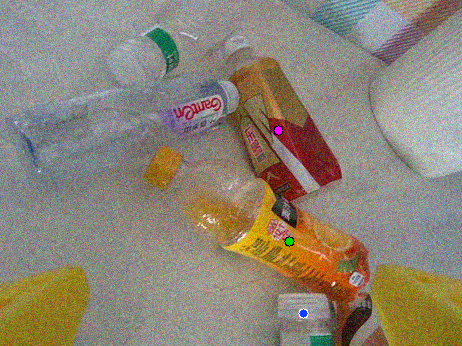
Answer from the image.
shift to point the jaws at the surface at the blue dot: right 5.8 centimeters; down 11.9 centimeters
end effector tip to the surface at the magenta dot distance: 18.3 centimeters
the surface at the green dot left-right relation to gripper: right
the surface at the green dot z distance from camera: 21.5 centimeters
